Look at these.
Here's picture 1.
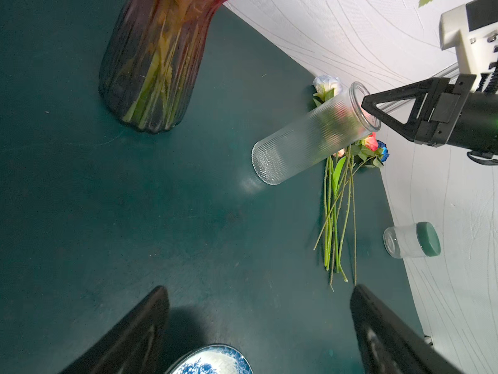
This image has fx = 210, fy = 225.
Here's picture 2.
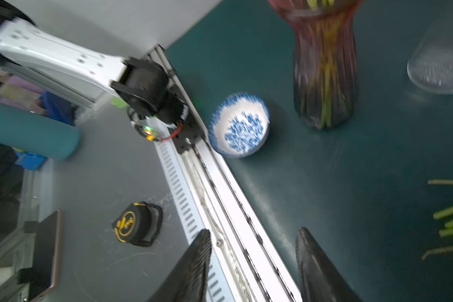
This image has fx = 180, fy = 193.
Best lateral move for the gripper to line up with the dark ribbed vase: right.
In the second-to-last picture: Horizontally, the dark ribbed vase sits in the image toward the left.
